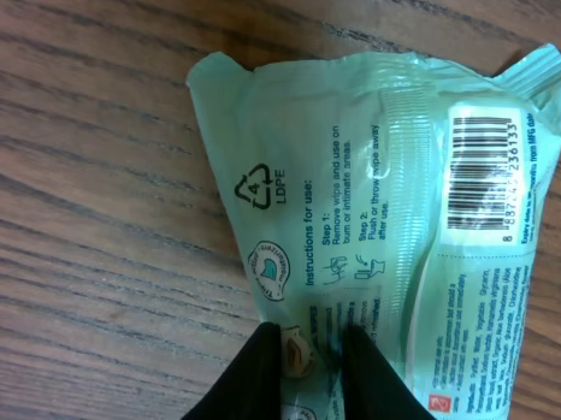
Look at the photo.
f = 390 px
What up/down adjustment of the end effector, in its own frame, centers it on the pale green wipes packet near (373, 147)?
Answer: 4.7 cm up.
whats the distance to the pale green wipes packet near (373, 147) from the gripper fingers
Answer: About 5.0 cm.
